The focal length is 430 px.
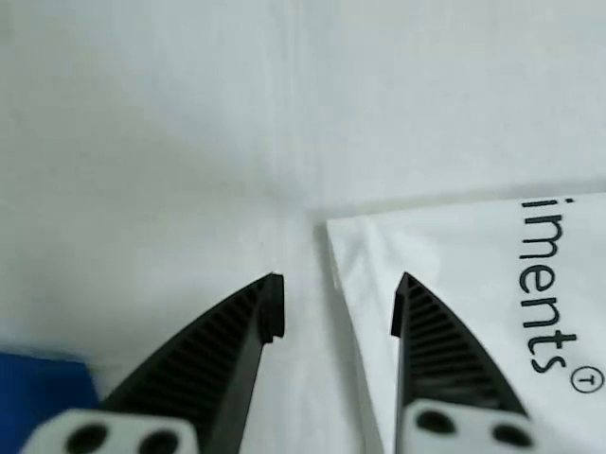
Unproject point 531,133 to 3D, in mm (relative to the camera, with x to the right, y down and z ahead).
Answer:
(82, -34, 154)

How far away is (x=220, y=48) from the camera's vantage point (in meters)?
0.156

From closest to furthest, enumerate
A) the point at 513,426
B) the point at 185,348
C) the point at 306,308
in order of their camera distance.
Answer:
the point at 513,426, the point at 185,348, the point at 306,308

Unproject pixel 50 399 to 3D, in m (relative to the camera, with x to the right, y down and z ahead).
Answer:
(-0.110, 0.075, 0.187)

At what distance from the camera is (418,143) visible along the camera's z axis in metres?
0.158

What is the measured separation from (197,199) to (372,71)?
82mm

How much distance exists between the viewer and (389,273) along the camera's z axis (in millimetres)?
170

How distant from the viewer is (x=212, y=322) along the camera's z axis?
0.353 ft

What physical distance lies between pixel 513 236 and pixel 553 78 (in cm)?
5.8

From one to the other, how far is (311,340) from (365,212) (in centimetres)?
5.9

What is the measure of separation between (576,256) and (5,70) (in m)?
0.229

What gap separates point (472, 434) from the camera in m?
0.073

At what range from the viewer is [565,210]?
16.0 centimetres

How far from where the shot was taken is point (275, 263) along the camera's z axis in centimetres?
17.3

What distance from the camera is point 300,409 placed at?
0.189 metres

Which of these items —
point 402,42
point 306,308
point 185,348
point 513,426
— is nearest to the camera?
point 513,426

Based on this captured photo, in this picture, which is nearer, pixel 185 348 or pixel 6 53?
pixel 185 348

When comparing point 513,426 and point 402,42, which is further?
point 402,42

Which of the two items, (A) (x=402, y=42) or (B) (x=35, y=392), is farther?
(B) (x=35, y=392)

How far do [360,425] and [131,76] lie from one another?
6.75 inches

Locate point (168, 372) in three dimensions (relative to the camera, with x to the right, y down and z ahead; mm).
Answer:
(-28, 31, 91)

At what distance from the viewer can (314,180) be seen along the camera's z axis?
0.538 ft

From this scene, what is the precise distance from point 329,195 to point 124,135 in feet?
0.270
